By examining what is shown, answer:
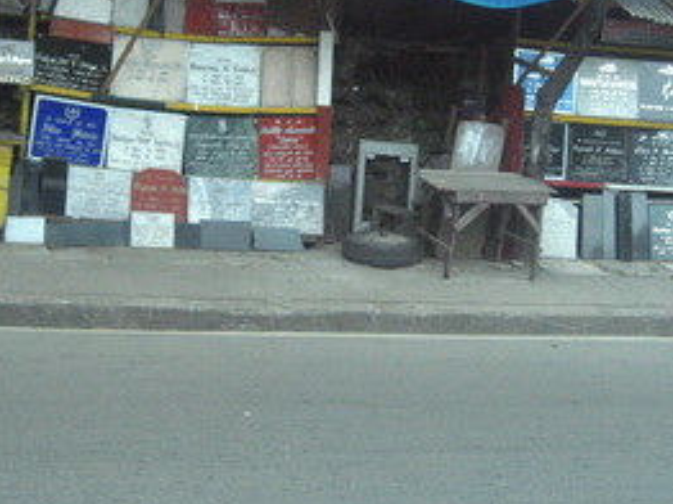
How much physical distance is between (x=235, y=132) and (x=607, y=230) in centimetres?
368

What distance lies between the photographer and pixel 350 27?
12.3 metres

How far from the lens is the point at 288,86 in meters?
11.2

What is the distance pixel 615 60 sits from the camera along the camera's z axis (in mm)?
12116

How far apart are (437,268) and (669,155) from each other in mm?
2921

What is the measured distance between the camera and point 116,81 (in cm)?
1085

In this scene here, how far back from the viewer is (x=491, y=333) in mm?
9421

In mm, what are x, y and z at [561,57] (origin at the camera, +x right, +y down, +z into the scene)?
(2112, -1829, 11892)

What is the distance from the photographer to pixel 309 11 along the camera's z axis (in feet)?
37.0

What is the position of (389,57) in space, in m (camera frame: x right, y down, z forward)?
(0.52, -1.92, 12.44)

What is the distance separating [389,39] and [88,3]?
10.1ft

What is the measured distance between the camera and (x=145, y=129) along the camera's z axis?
430 inches

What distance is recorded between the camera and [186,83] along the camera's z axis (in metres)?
11.0

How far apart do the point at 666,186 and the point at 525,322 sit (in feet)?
11.5

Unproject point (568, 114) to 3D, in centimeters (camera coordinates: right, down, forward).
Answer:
(219, -130, 1197)

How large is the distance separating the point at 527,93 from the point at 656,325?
117 inches

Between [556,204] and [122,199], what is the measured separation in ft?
13.3

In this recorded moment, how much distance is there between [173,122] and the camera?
11.0 metres
